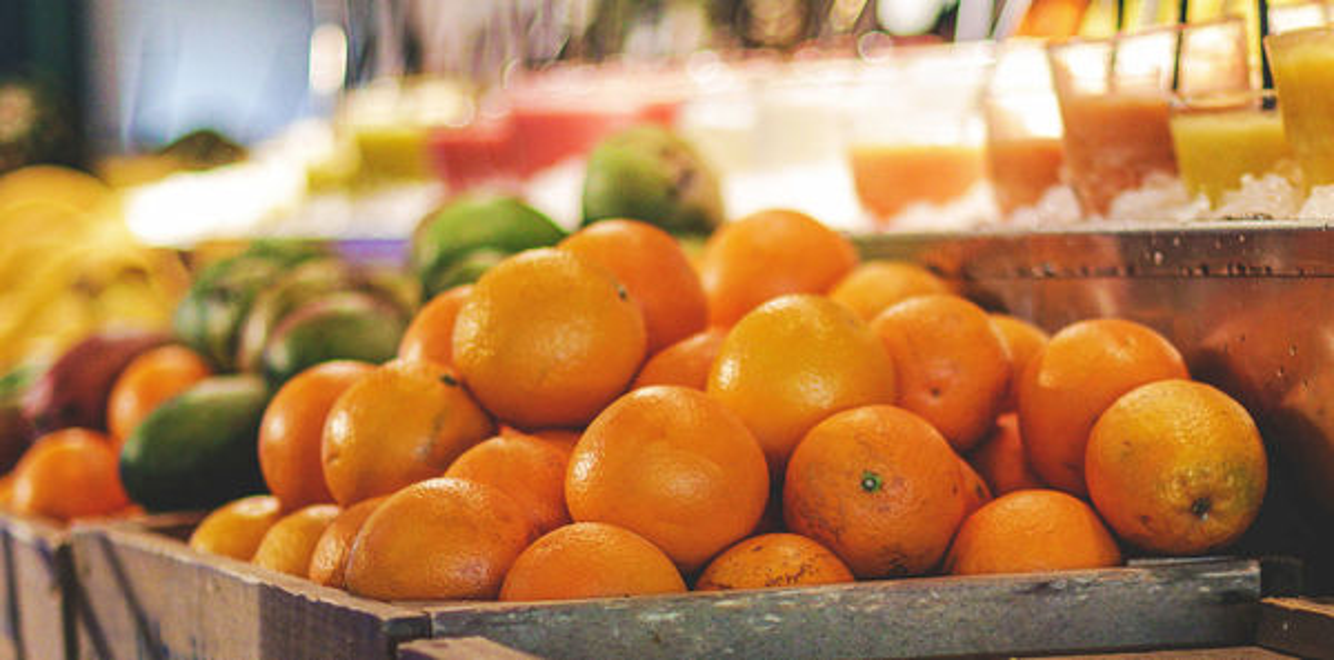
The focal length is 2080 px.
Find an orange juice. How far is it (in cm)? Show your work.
Pixel: (912, 174)
Edge pixels: (854, 183), (981, 167)
Size in the image = √((981 − 854)² + (183 − 167)²) = 128 px
Real size ≈ 8.0 cm
Depth = focal length × real size ÷ size in the image = 2080 × 8.0 ÷ 128 = 130.0 cm
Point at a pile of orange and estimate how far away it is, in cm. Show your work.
Pixel: (734, 434)
Edge pixels: (263, 443), (1250, 425)
Size in the image = √((1250 − 263)² + (443 − 425)²) = 987 px
Real size ≈ 42.2 cm
Depth = focal length × real size ÷ size in the image = 2080 × 42.2 ÷ 987 = 88.9 cm
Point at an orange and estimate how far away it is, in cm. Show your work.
Pixel: (670, 472)
Edge pixels: (574, 447), (765, 498)
Size in the image = √((765 − 574)² + (498 − 447)²) = 198 px
Real size ≈ 8.0 cm
Depth = focal length × real size ÷ size in the image = 2080 × 8.0 ÷ 198 = 84.0 cm
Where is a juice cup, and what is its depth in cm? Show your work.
Pixel: (1137, 101)
Edge pixels: (1068, 165), (1239, 18)
Size in the image = √((1239 − 1068)² + (165 − 18)²) = 225 px
Real size ≈ 11.4 cm
Depth = focal length × real size ÷ size in the image = 2080 × 11.4 ÷ 225 = 105.4 cm
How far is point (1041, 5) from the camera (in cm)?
172.7
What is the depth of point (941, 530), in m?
0.86
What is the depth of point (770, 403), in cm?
88.3
